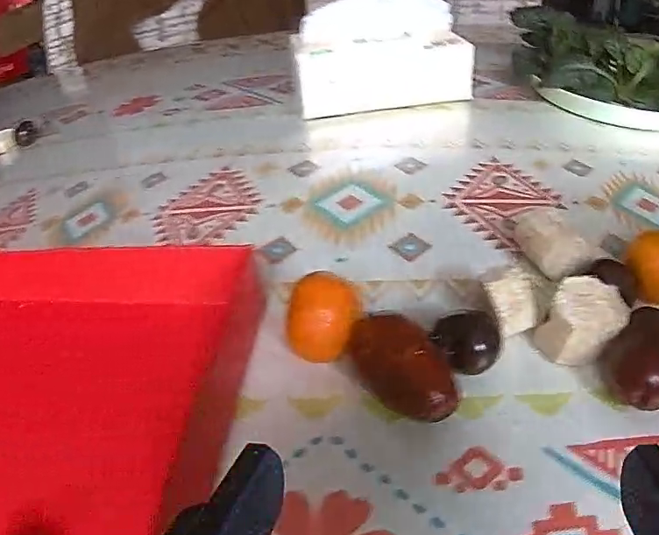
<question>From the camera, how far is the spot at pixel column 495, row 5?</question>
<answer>about 832 millimeters</answer>
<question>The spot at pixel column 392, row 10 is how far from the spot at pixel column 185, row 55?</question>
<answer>about 333 millimeters</answer>
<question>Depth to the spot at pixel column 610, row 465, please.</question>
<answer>about 167 millimeters</answer>
